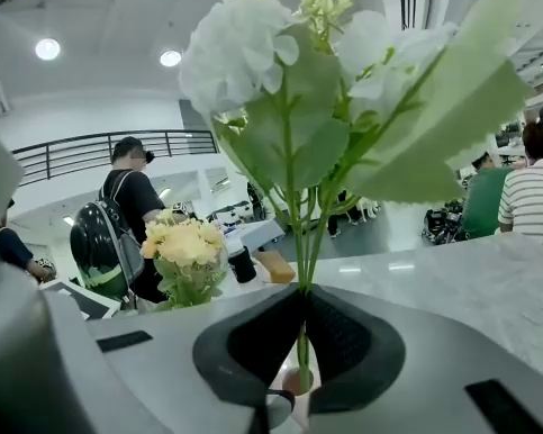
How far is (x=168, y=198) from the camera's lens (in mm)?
4532

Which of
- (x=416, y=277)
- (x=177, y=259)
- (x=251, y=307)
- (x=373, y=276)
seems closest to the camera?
(x=251, y=307)

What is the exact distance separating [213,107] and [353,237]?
107.60 inches

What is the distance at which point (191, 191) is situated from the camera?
4.782 m

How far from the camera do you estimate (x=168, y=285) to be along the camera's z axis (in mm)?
254

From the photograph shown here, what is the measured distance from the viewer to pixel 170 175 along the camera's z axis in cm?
418.9

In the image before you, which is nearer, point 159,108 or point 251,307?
point 251,307

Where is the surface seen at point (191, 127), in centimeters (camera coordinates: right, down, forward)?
(-254.6, -266.7, 473.2)

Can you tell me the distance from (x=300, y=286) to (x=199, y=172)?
5217mm

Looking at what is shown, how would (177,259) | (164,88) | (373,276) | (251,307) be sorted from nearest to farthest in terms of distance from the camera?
(251,307) → (177,259) → (373,276) → (164,88)

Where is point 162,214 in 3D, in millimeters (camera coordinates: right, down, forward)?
(-174, -2, 257)

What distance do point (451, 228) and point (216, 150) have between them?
18.749ft

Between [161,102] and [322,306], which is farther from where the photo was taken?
[161,102]

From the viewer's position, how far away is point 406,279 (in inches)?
11.87

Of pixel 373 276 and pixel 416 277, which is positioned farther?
pixel 373 276

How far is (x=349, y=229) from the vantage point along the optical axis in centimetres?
278.0

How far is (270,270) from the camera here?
59.5 centimetres

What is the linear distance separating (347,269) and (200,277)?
15.35 inches

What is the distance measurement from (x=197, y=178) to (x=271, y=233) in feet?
12.699

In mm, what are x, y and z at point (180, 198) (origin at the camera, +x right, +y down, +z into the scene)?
(-2602, -488, 4682)

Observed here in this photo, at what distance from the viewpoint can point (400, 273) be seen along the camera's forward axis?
0.327 m

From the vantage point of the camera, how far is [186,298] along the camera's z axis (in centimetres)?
25.1

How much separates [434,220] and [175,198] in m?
5.639
